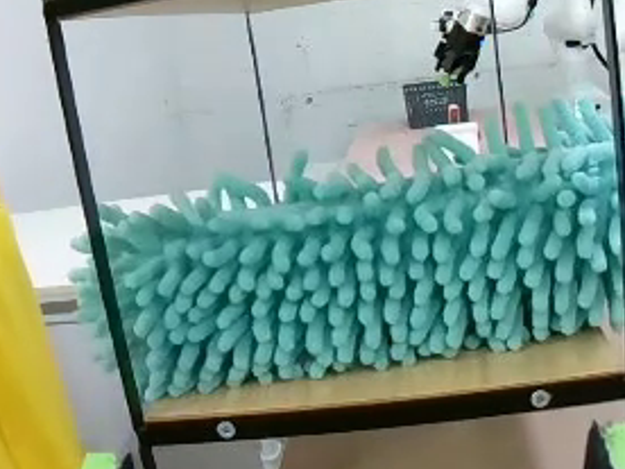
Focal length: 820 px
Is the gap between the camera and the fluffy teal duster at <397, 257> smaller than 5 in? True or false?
false
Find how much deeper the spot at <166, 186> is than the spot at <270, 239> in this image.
118.2 in farther.
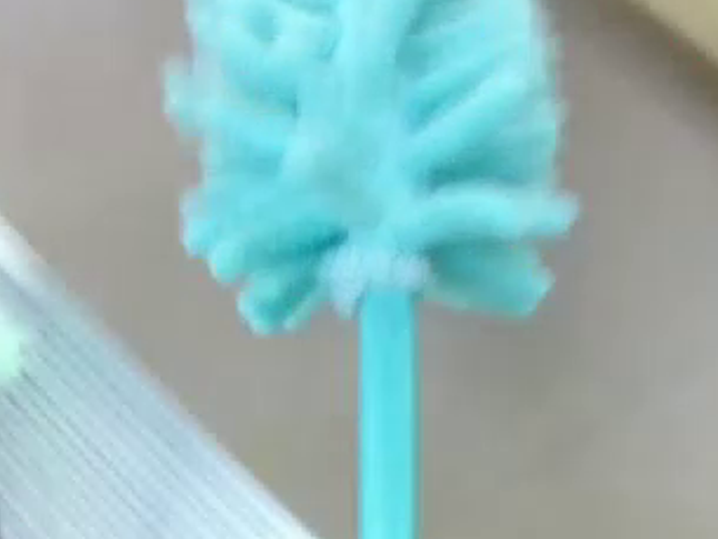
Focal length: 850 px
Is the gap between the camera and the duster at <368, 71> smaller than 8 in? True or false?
true
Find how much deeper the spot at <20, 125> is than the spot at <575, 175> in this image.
4.1 in farther.
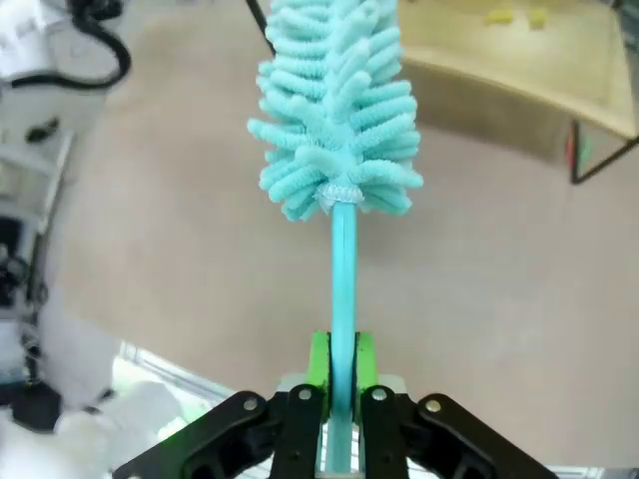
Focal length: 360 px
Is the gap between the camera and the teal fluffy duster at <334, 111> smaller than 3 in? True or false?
false
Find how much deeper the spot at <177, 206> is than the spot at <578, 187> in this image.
4.1 in farther.
